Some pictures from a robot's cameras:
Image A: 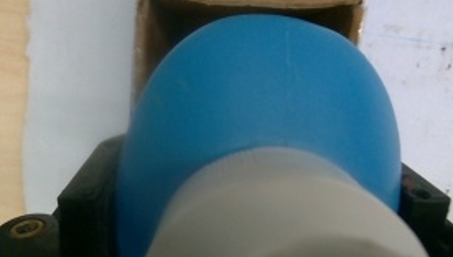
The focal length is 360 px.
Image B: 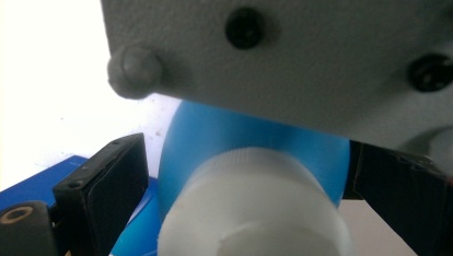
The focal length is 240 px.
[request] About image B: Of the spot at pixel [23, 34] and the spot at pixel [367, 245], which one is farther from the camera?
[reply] spot at pixel [367, 245]
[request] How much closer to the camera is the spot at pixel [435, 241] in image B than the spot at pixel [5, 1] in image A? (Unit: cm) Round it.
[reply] 26
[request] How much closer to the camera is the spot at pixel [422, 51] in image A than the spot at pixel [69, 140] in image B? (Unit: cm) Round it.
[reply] 5
